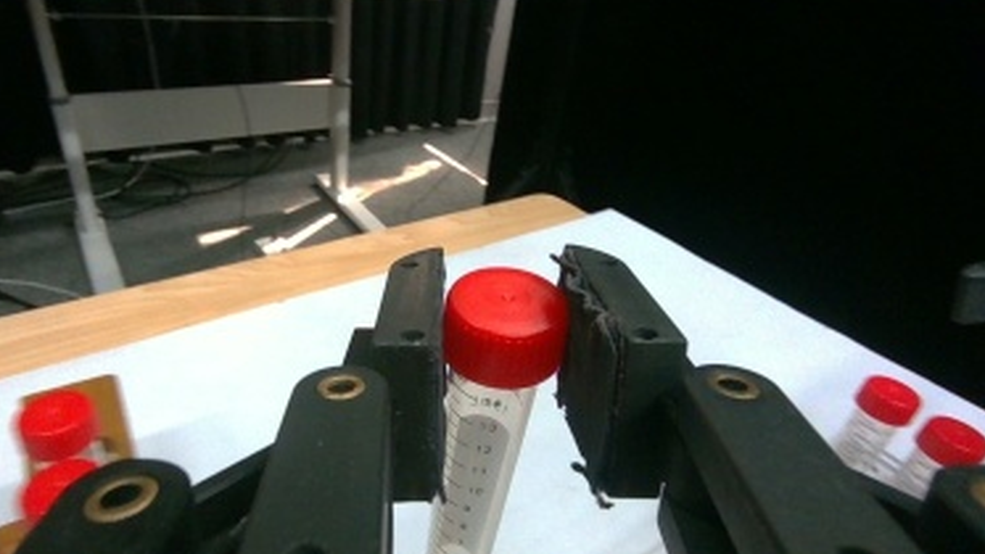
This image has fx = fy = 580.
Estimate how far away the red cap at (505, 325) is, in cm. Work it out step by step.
Actual size ≈ 1.8 cm
Endpoints: (505, 270), (505, 386)
Size in the image = 386 - 270 = 116 px
Distance from the camera = focal length · actual size / size in the image = 580 · 1.8 / 116 = 9.0 cm
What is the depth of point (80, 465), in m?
0.158
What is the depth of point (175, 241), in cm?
162.8
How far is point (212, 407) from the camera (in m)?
0.349
